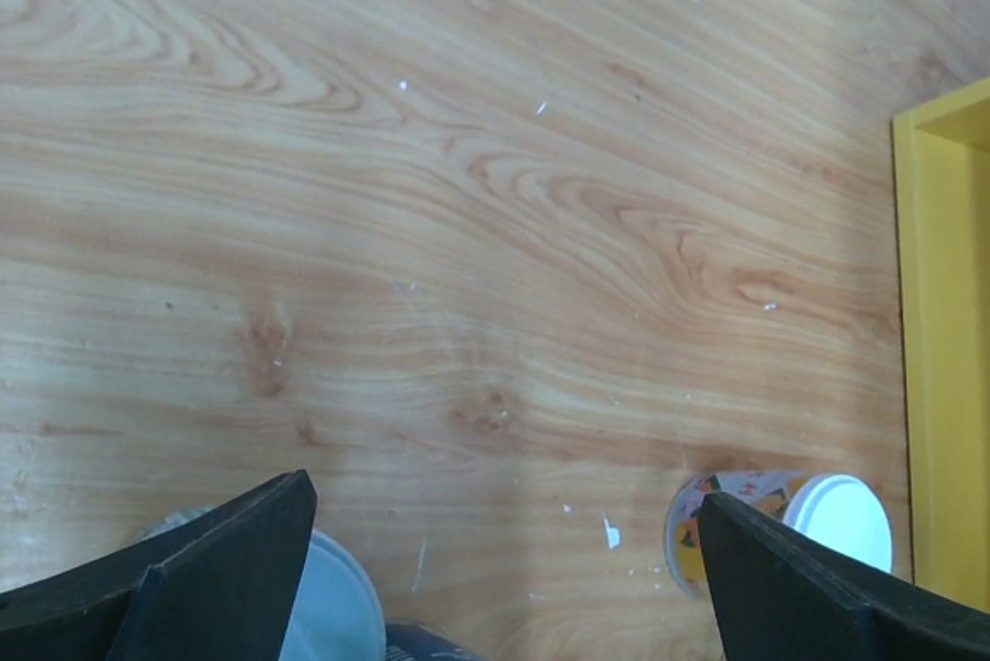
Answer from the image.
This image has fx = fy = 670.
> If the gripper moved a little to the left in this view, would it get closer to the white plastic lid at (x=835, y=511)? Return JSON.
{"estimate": "no"}
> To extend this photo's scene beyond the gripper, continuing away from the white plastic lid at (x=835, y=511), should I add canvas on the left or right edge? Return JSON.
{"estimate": "left"}
